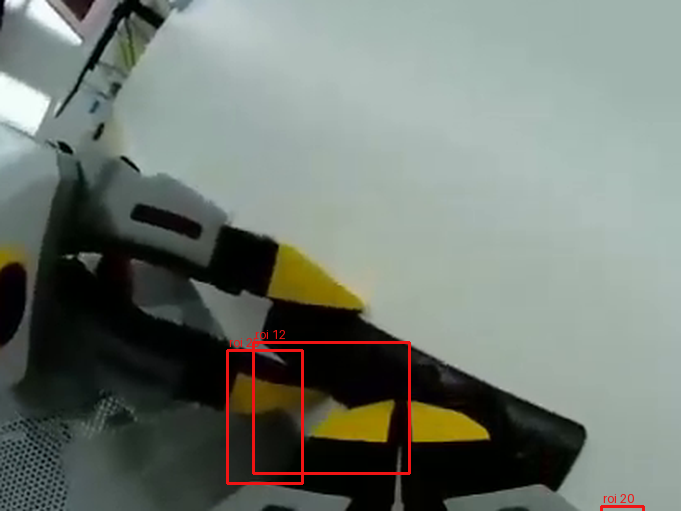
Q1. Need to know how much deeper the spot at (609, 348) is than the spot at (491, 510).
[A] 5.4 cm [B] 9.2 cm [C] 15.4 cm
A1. A

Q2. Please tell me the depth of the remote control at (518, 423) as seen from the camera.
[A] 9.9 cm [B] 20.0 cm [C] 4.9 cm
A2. A

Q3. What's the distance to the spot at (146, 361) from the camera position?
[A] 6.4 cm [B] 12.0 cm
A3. B

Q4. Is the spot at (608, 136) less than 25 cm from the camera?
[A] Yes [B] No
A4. A

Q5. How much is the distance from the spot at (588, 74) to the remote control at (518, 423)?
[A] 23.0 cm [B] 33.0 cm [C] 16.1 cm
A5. C

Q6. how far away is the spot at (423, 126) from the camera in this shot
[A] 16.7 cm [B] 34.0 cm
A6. A

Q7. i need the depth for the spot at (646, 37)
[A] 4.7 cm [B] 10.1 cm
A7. B

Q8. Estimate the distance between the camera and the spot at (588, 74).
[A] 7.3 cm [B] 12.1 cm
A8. B

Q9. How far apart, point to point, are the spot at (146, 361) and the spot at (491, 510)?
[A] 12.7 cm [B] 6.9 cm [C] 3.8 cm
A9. A

